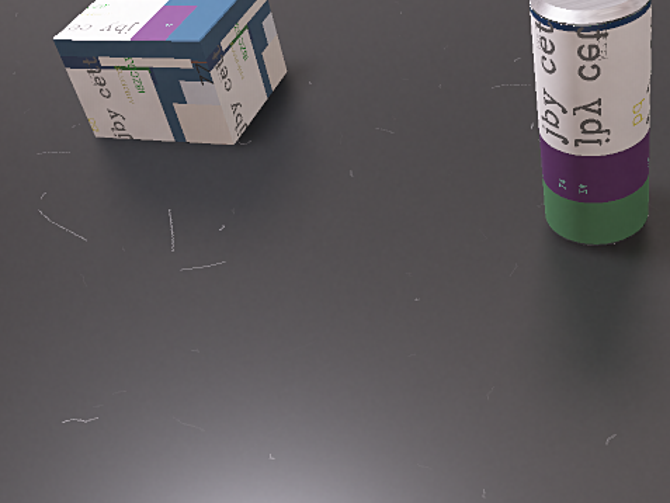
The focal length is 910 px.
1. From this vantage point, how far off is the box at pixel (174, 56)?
56.7 centimeters
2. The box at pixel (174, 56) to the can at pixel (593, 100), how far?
27.6 centimeters
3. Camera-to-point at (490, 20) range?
66.1 centimeters
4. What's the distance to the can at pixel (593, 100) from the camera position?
40.1 centimeters
